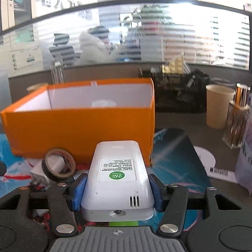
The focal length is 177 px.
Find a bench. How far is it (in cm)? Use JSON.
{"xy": [182, 122], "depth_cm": 42.4}
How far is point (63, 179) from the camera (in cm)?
25.3
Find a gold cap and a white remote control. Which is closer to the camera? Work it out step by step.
Gold cap: at (241, 95), depth ~ 26.5 cm
White remote control: at (117, 177), depth ~ 12.2 cm
Depths: 12.2 < 26.5
Closer to the camera: white remote control
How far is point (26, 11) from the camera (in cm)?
110.9
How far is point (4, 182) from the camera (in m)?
0.269
